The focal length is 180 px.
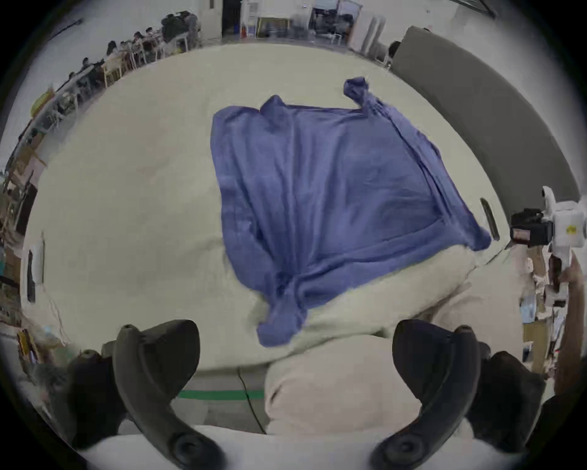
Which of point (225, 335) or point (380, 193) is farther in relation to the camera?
point (380, 193)

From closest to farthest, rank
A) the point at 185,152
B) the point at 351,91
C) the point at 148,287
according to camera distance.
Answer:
the point at 148,287
the point at 185,152
the point at 351,91

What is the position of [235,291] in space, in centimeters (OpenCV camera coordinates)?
(-6.8, 6.7, 19.2)

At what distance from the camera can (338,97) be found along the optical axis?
38.4 centimetres

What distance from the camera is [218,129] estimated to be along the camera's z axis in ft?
0.873

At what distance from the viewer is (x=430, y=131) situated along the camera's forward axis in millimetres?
445

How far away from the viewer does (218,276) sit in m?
0.191

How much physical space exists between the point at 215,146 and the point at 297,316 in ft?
0.922

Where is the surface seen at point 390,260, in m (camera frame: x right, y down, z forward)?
(0.140, 0.037, 0.228)

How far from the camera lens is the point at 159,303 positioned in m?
0.172

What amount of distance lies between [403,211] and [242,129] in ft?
1.045

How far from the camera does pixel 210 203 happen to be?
0.705 feet

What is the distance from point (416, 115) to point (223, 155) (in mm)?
724

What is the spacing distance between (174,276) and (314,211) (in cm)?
20.0

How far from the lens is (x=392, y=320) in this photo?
0.202 meters

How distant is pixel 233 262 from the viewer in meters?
0.197

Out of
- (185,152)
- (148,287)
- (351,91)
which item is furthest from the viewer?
(351,91)

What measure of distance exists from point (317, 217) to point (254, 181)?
0.100 metres

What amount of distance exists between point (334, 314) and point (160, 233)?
0.247 metres

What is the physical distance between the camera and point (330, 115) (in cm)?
33.2

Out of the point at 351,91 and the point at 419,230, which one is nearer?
the point at 419,230

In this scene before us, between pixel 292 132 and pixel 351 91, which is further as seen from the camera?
pixel 351 91

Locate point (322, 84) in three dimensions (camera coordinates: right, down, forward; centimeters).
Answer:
(8.8, -46.9, 41.0)
